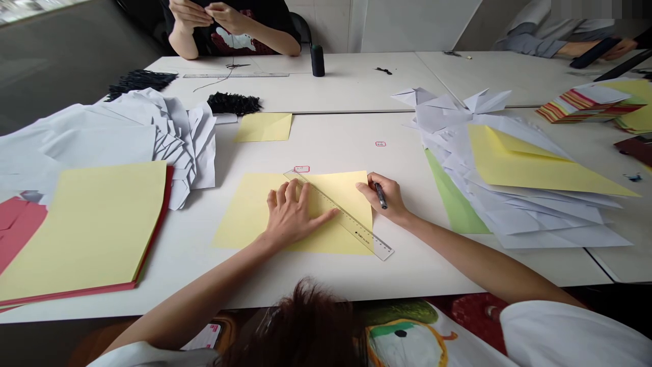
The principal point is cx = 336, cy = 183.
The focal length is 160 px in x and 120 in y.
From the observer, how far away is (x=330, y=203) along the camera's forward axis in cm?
34.3

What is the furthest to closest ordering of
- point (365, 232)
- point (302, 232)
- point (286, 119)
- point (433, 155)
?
1. point (286, 119)
2. point (433, 155)
3. point (365, 232)
4. point (302, 232)

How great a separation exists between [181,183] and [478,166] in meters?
0.670

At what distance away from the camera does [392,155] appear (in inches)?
16.60

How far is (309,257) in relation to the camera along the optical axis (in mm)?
283

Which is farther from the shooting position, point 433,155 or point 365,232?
point 433,155

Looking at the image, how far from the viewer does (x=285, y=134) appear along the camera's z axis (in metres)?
0.454

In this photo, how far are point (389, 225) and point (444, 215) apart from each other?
12.4 centimetres

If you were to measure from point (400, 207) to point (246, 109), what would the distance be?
1.844ft

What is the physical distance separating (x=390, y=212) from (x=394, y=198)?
3.5 centimetres

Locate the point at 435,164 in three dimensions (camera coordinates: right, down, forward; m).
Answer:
(0.247, -0.063, 0.401)

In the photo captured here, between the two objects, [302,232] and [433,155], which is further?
[433,155]

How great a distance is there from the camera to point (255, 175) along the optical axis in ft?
1.251

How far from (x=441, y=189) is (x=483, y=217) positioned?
4.05 inches

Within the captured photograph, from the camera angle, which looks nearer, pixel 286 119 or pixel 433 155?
pixel 433 155

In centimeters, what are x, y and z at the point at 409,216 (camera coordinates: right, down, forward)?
(12.7, 7.7, 28.0)

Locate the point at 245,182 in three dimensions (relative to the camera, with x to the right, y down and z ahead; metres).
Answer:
(-0.211, -0.003, 0.372)

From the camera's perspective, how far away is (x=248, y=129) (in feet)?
1.515

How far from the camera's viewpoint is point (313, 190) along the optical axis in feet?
1.174

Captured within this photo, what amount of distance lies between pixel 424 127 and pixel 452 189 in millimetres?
262

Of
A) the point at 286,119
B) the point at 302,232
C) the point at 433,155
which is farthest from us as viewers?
the point at 286,119

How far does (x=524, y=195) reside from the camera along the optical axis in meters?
0.328

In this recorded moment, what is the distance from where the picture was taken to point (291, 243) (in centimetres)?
27.3
